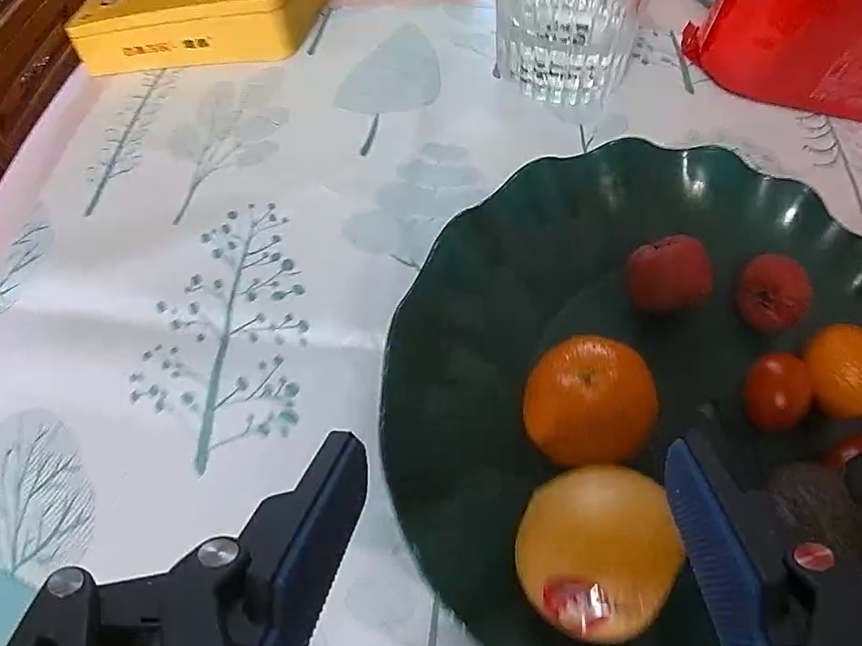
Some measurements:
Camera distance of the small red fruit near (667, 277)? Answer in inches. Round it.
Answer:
Roughly 8 inches.
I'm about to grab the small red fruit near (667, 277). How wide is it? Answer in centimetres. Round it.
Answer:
I'd put it at 3 centimetres.
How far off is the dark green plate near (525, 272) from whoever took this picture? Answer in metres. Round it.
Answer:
Looks like 0.23 metres.
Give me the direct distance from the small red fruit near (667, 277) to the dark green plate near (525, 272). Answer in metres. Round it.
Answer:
The distance is about 0.06 metres.
